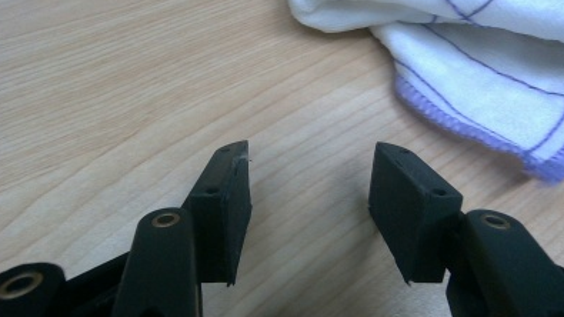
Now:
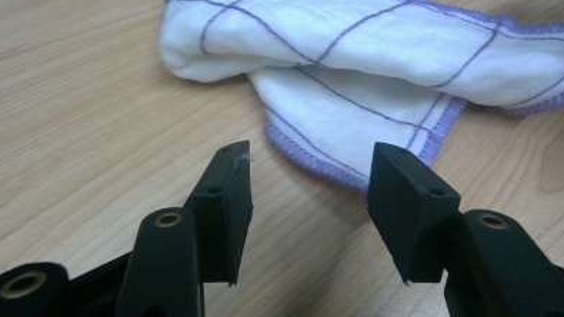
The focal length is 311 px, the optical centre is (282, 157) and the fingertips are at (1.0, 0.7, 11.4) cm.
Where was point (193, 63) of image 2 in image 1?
[322, 10]
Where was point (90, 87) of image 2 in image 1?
[206, 29]
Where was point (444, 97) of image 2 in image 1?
out of view
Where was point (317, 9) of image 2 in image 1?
out of view
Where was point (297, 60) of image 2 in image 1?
[444, 14]
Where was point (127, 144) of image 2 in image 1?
[248, 89]
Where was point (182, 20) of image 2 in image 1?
out of view
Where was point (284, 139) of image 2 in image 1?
[420, 98]
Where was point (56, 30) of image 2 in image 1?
out of view
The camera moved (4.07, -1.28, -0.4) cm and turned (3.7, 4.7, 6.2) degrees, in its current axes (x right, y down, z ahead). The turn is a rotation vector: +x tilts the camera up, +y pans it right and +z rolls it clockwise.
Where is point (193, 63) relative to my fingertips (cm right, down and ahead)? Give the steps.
Match in image 1: (322, 10)
Lens distortion: small
With the camera's turn undone = (322, 10) rotated by (-3.7, -4.7, -6.2) degrees = (281, 33)
Disparity in x = 281 - 193 = 88 px
Pixels from centre = 281 - 282 = -1 px
Depth = (focal length * move right - pixels from centre * move ahead) / disparity = (311 * 4.07 - (-1) * (-0.4)) / 88 = (1265.77 - 0.4) / 88 = 1265.37 / 88 = 14.4 cm
Right of the camera = (x - centre x) * depth / focal length = (193 - 282) * 14.4 / 311 = -4.1 cm
Down from the camera = (y - centre y) * depth / focal length = (63 - 157) * 14.4 / 311 = -4.4 cm
From the fingertips = (right, down, depth) - fingertips = (-4.1, -4.4, 14.4) - (1.0, 0.7, 11.4) = (-5.1, -5.1, 3.0) cm
Is that point where the fingertips would close? no
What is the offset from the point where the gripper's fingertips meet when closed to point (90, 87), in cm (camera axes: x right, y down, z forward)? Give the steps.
Match in image 1: (206, 29)
Lens distortion: small
With the camera's turn undone = (206, 29) rotated by (-3.7, -4.7, -6.2) degrees = (168, 59)
Disparity in x = 168 - 90 = 78 px
Pixels from centre = 168 - 282 = -114 px
Depth = (focal length * move right - pixels from centre * move ahead) / disparity = (311 * 4.07 - (-114) * (-0.4)) / 78 = (1265.77 - 45.6) / 78 = 1220.17 / 78 = 15.6 cm
Right of the camera = (x - centre x) * depth / focal length = (90 - 282) * 15.6 / 311 = -9.6 cm
Down from the camera = (y - centre y) * depth / focal length = (87 - 157) * 15.6 / 311 = -3.5 cm
From the fingertips = (right, down, depth) - fingertips = (-9.6, -3.5, 15.6) - (1.0, 0.7, 11.4) = (-10.6, -4.2, 4.2) cm
Is that point where the fingertips would close? no
